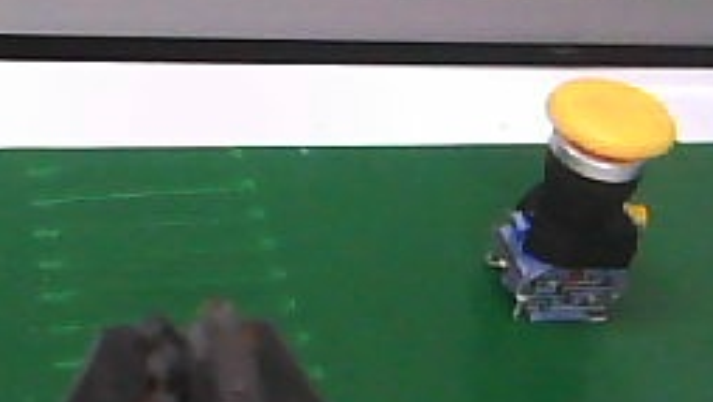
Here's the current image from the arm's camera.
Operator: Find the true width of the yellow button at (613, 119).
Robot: about 0.036 m
